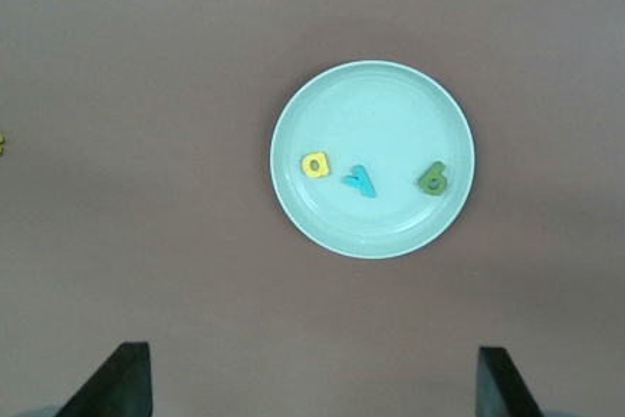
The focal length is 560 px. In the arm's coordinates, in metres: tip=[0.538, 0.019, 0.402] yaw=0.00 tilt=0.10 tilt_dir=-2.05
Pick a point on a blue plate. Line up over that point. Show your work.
Blue plate: pixel (382, 121)
Spot straight below the gripper: (358, 135)
Offset right in the picture ≈ 0.024 m
Offset up in the picture ≈ 0.014 m
Picture right, in the arm's axes = (cos(yaw), sin(yaw)) = (cos(0.00), sin(0.00)) = (1.000, 0.000)
Picture up, in the arm's axes = (-sin(yaw), cos(yaw)) = (0.000, 1.000)
Move = offset right · picture right + offset up · picture up = 0.024 · (1.000, 0.000) + 0.014 · (0.000, 1.000) = (0.024, 0.014) m
Goal = tip + move = (0.538, 0.019) + (0.024, 0.014) = (0.562, 0.033) m
Distance to move = √(0.024² + 0.014²) = 0.028 m
Lined up before moving (within 0.02 m)? 0.028 ≥ 0.02, so no
